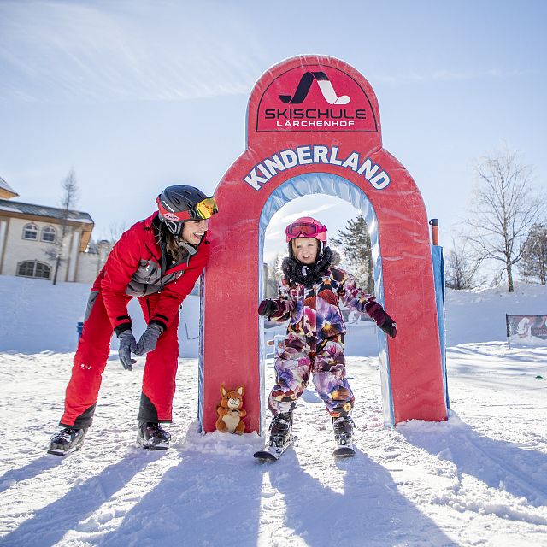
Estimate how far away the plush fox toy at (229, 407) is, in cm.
261.3
